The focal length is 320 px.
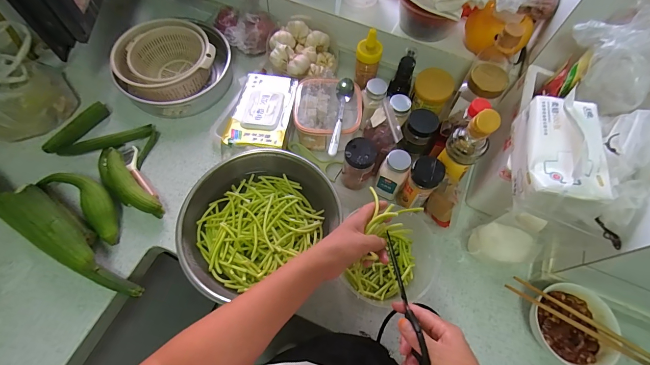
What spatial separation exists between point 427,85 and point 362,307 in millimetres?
437

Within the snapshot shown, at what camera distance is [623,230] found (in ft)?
1.44

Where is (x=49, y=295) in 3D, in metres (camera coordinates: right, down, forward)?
(-0.484, 0.200, 0.564)

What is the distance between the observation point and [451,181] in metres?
0.56

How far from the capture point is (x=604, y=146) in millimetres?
443

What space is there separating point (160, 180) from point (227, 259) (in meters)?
0.27

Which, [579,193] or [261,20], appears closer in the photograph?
[579,193]

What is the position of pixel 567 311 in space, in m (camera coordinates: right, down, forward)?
(0.400, 0.213, 0.529)

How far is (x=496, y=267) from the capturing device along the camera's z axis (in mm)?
599

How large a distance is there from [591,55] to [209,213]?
667 mm

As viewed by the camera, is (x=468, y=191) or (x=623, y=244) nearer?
(x=623, y=244)

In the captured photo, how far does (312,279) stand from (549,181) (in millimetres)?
335

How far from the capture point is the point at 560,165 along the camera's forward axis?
1.416ft

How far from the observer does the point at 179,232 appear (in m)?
0.50

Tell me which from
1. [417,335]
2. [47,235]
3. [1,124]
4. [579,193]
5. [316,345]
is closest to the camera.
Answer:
[417,335]

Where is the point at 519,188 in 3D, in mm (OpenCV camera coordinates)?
(285, 9, 469)

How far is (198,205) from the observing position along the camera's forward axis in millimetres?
539

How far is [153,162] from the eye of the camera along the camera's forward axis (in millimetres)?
683

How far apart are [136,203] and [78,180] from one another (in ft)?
0.39

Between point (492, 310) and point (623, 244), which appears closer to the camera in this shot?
point (623, 244)

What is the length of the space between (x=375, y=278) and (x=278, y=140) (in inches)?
11.93

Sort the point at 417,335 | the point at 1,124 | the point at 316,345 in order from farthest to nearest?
the point at 1,124, the point at 316,345, the point at 417,335

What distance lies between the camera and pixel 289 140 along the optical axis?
0.70 m
